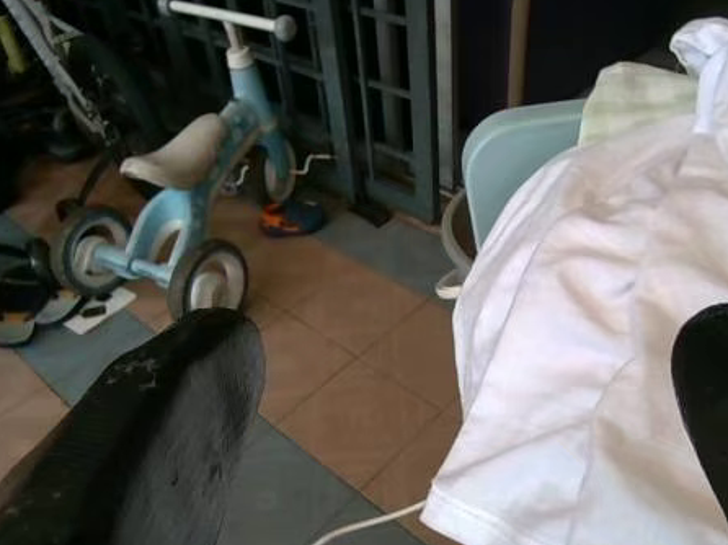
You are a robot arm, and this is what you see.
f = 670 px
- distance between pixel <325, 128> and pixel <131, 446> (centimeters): 135.3
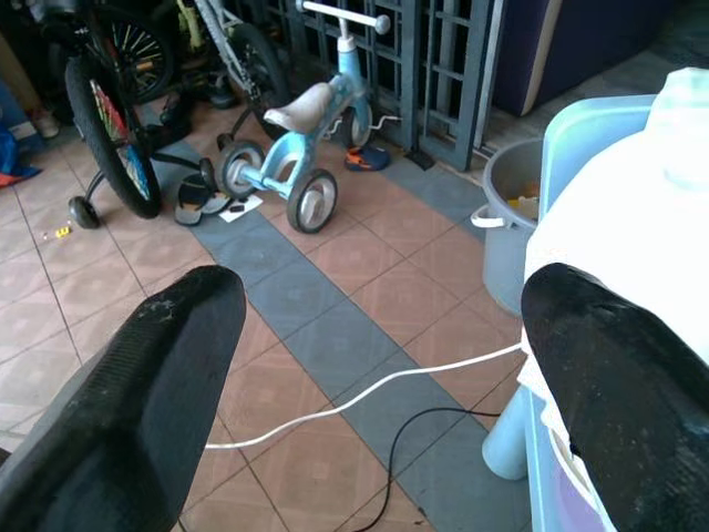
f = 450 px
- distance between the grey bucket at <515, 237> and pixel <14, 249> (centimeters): 132.8
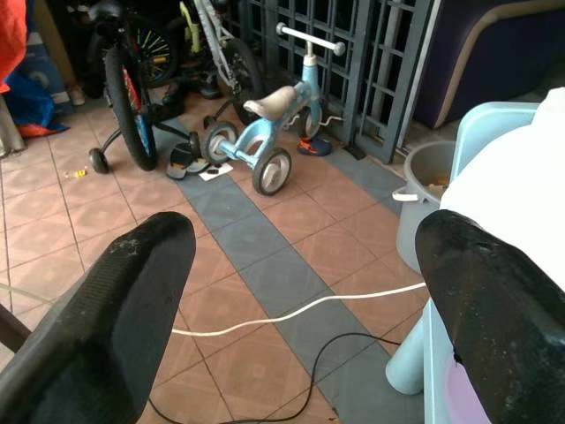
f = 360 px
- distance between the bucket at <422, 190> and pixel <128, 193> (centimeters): 98.9
